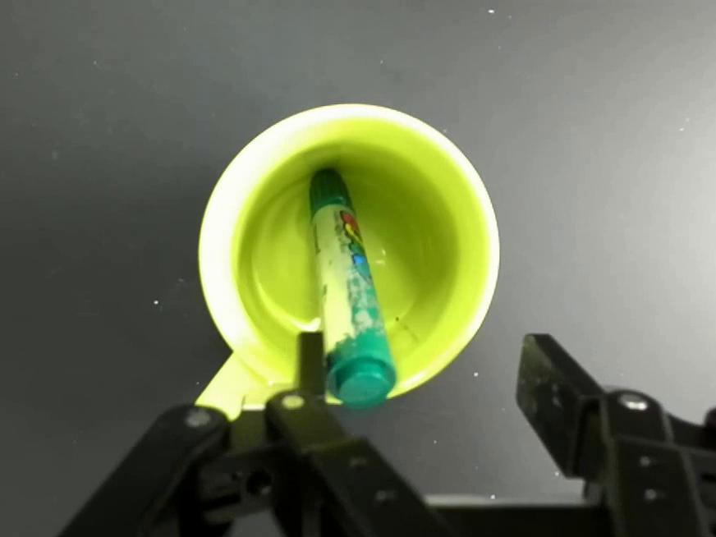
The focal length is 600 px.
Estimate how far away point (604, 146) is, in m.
0.267
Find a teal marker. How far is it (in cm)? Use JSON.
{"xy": [360, 366], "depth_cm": 15.6}
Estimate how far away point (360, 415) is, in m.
0.271
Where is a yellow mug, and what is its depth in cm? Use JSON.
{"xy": [410, 177], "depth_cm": 19.9}
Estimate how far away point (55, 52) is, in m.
0.263
